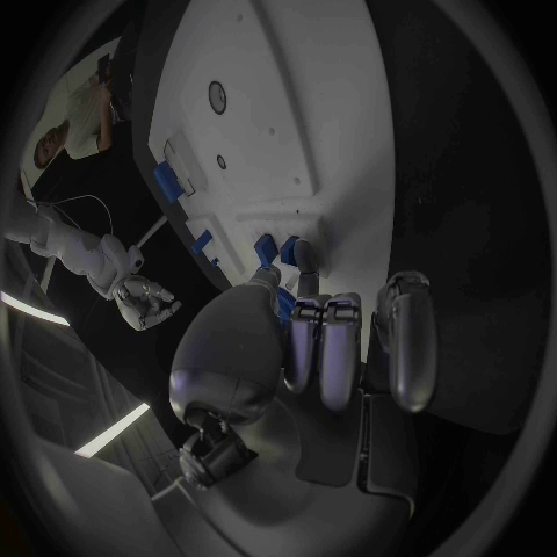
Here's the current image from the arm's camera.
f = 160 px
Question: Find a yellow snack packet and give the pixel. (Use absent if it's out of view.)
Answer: absent

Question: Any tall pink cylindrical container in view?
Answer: No.

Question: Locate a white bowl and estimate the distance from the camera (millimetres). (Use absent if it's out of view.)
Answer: absent

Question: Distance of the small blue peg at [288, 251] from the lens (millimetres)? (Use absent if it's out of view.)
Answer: I'd estimate 139 mm.

